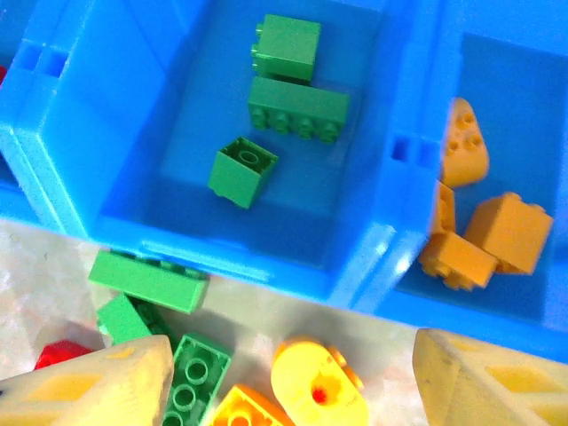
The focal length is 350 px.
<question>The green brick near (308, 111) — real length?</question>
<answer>Lengthwise, the green brick near (308, 111) comes in at around 6.3 cm.</answer>
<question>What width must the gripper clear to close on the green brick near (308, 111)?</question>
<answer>To fit around the green brick near (308, 111), the fingers should spread 3.2 cm.</answer>
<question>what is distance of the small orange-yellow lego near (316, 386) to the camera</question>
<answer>The distance between the lens and the small orange-yellow lego near (316, 386) is 19.3 cm.</answer>
